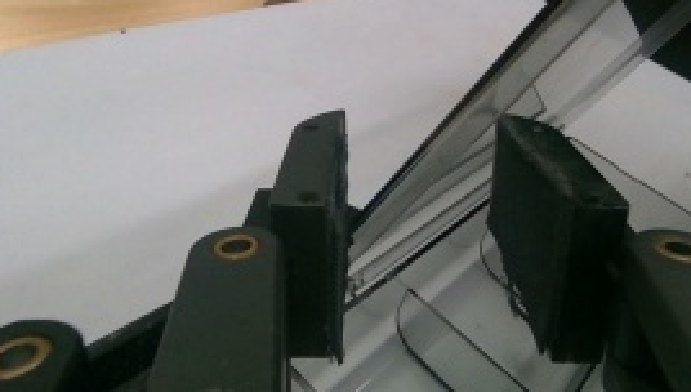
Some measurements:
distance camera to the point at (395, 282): 22.3cm
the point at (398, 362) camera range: 19.8cm
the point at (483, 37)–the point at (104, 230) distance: 32.8cm
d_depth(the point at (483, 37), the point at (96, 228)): 22.2cm
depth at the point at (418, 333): 20.9cm
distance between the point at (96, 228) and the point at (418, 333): 12.5cm
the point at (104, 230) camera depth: 20.9cm
